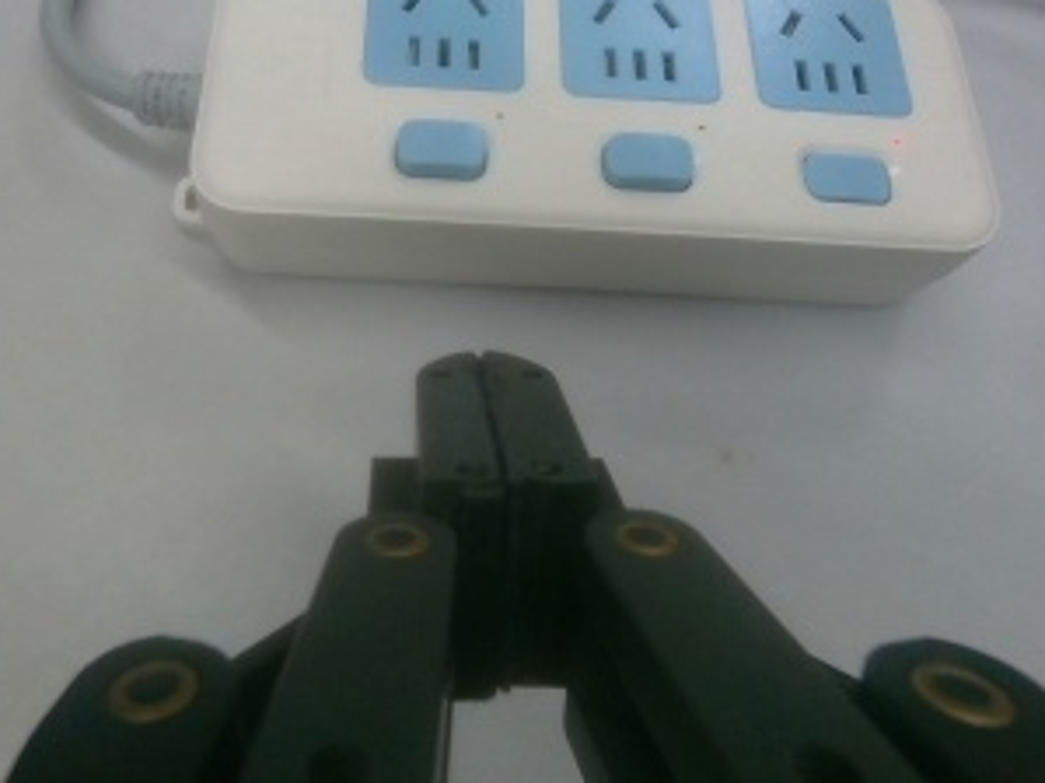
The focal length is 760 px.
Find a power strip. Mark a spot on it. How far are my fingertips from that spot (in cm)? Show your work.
Where the fingertips would meet: pixel (471, 407), depth ~ 11.2 cm
Power strip: pixel (581, 110), depth ~ 15.7 cm
Forward = object depth - fingertip depth = 15.7 - 11.2 = 4.5 cm
Right of the fingertips ~ 2.6 cm
Down from the fingertips ~ -5.9 cm
Distance = sqrt(forward**2 + right**2 + down**2) = sqrt(4.5**2 + 2.6**2 + (-5.9)**2) = 7.9 cm
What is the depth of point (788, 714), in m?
0.051
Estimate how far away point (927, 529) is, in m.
0.161
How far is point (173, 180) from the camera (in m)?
0.182
